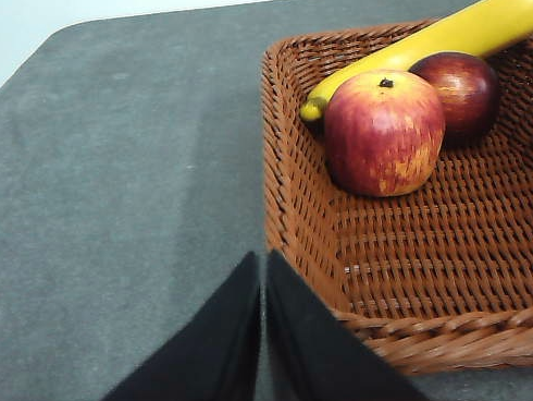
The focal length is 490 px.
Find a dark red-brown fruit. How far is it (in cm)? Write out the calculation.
Position in the image: (459, 90)
Edges: (443, 52), (483, 127)
Size in the image = √((483 - 443)² + (127 - 52)²) = 85 px
Physical size ≈ 5.5 cm
Depth = focal length · physical size / size in the image = 490 · 5.5 / 85 = 31.7 cm
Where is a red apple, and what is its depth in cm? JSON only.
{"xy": [383, 131], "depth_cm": 26.7}
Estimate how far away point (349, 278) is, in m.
0.255
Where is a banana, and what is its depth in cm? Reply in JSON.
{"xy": [450, 33], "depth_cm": 35.0}
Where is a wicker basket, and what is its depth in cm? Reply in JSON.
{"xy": [431, 332], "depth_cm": 17.0}
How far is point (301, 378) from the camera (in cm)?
7.4
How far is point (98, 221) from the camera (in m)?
0.326
